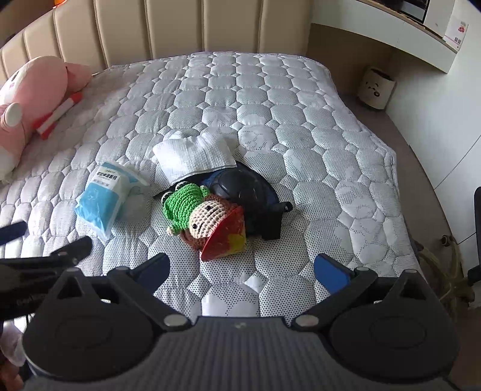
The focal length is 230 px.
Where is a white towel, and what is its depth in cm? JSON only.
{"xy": [182, 158], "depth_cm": 32.3}
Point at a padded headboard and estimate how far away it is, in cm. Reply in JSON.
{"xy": [156, 30], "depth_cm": 52.8}
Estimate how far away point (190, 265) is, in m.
0.27
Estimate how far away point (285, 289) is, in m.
0.26
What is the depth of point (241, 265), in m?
0.28
